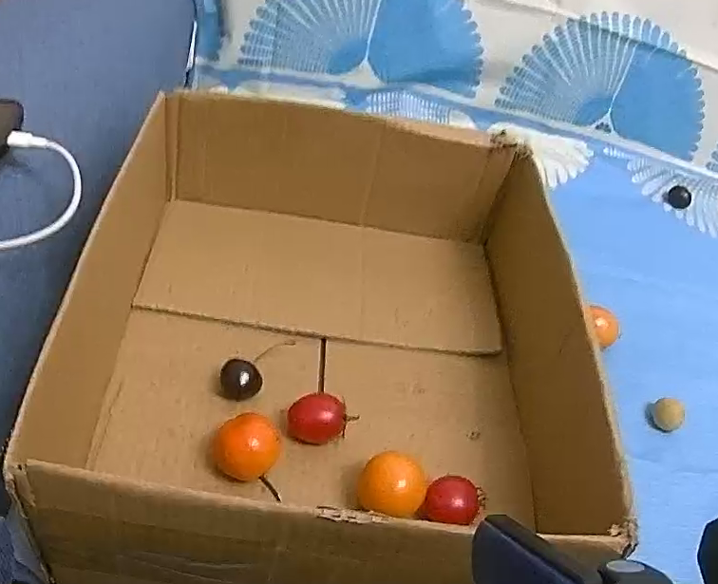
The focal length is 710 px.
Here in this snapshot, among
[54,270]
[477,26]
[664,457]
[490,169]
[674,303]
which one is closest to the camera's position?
[54,270]

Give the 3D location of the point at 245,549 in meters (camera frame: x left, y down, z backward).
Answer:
(0.047, 0.110, -0.286)

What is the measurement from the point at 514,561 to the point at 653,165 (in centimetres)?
79.2

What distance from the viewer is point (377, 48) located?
76.7cm

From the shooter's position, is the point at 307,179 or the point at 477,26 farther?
the point at 477,26

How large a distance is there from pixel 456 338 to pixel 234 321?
0.518 feet

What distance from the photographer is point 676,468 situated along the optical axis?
1.587ft

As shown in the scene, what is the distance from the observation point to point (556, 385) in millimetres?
411

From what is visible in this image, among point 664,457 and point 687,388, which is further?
point 687,388

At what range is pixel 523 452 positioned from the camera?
43.6 centimetres

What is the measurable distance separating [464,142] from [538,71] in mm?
311

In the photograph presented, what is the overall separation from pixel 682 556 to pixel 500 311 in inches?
8.88

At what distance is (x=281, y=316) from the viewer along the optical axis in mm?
493

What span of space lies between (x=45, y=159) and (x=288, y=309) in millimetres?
198

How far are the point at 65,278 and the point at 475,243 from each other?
0.337 meters

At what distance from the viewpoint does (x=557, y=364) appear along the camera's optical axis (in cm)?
41.2

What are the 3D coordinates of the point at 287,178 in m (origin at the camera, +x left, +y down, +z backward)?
(0.056, -0.090, -0.556)

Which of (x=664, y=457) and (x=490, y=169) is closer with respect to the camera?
(x=664, y=457)

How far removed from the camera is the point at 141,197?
46.9 centimetres

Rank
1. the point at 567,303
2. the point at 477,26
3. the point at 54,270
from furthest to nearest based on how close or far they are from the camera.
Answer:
the point at 477,26 > the point at 567,303 > the point at 54,270

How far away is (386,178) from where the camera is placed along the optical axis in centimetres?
55.3

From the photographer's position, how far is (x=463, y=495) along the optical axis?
37.8cm

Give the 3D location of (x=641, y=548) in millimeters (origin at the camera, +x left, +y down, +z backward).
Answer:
(-195, 165, -426)
